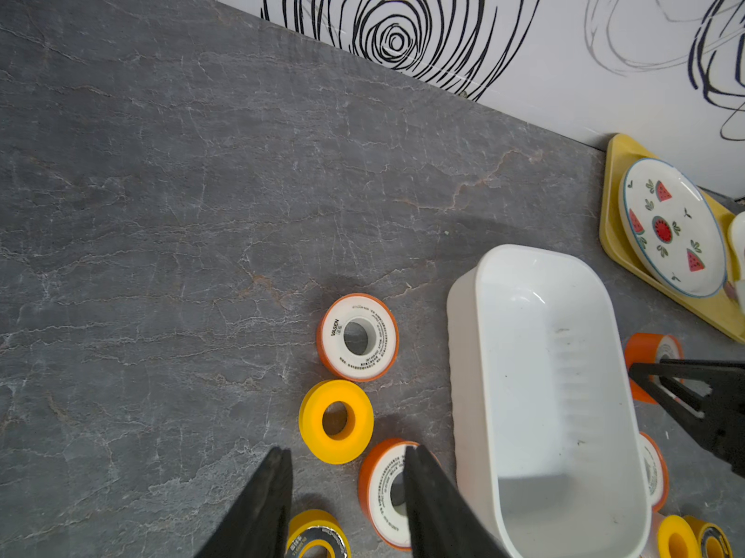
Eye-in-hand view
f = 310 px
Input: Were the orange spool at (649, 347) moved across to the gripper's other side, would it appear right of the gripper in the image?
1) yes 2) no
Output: 2
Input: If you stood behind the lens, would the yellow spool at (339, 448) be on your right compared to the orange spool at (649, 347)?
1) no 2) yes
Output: 1
